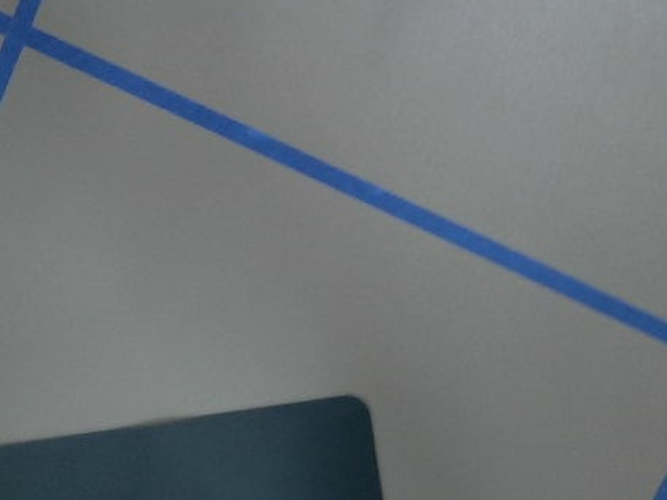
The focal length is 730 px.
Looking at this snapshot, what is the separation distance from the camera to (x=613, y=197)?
365 millimetres

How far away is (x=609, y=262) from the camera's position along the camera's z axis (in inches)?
14.59

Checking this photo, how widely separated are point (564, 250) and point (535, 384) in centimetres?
7.0

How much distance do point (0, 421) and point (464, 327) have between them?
9.63 inches

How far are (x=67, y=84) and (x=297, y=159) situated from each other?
119 mm

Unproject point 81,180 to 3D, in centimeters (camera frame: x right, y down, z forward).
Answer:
(-12.5, -3.5, 35.6)

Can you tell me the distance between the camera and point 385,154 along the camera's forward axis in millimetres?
358

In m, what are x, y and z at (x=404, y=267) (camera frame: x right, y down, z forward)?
(0.035, 0.008, 0.368)

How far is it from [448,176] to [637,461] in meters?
0.17

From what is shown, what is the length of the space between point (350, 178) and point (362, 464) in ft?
0.48

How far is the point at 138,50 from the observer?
13.59 inches

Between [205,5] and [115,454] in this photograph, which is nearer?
[205,5]

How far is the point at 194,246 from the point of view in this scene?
0.36m

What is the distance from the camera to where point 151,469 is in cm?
38.3

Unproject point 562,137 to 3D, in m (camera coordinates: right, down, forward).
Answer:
(0.110, -0.054, 0.359)

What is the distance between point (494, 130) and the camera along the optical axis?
357mm

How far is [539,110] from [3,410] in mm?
310

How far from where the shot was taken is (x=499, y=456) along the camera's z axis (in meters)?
0.39

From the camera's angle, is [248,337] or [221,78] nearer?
[221,78]

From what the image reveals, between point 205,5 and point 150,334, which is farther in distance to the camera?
point 150,334

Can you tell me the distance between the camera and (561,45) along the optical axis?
0.35 m
